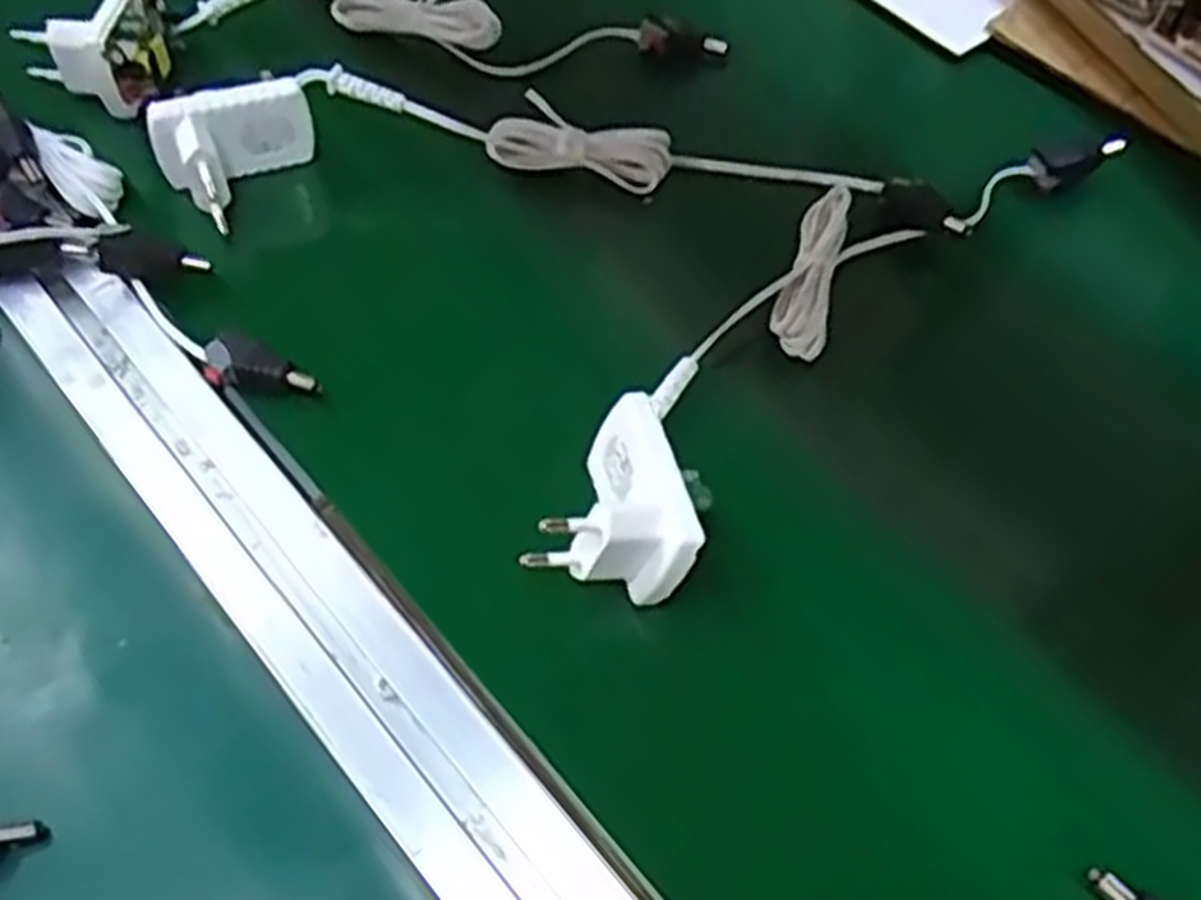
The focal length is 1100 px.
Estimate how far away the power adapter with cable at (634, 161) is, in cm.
43.3
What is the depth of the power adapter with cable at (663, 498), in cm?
39.7
